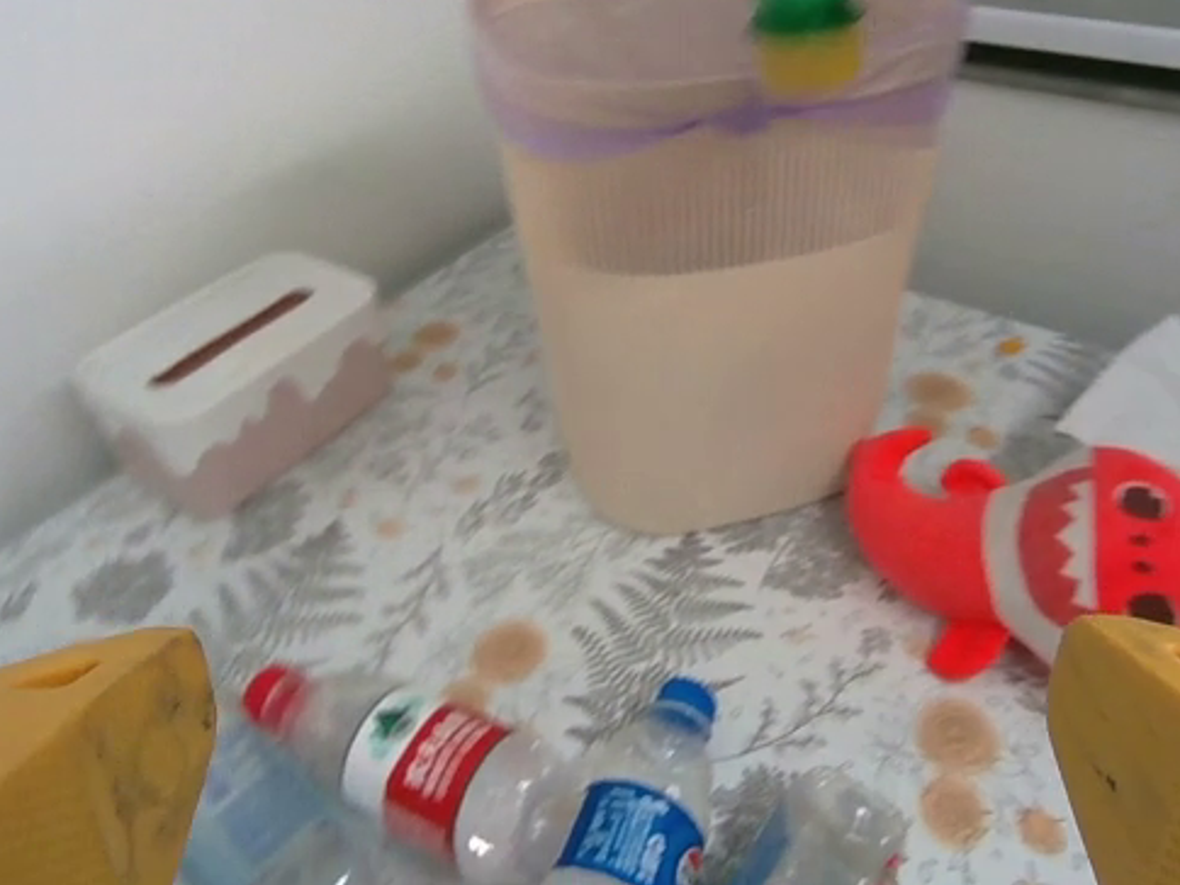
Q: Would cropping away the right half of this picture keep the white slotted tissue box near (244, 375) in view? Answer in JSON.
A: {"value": "yes"}
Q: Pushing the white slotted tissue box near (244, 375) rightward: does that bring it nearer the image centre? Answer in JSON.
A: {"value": "yes"}
